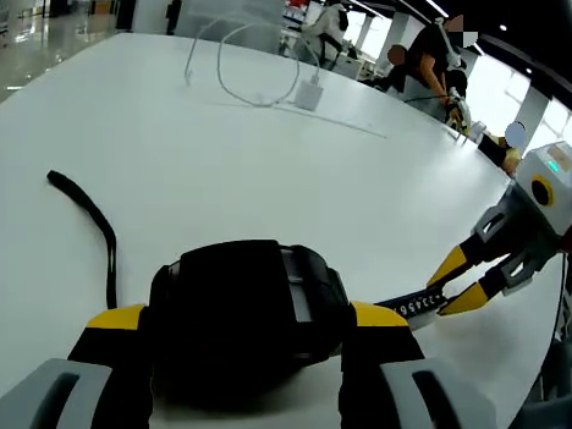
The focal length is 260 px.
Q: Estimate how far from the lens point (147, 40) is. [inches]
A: Roughly 24 inches.
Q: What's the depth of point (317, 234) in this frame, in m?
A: Roughly 0.24 metres.
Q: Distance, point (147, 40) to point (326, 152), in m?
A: Roughly 0.74 metres.
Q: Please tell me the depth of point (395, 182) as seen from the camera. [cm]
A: Roughly 39 centimetres.
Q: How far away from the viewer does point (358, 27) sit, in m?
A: Roughly 5.10 metres.
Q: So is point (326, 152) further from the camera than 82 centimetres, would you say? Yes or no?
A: No.
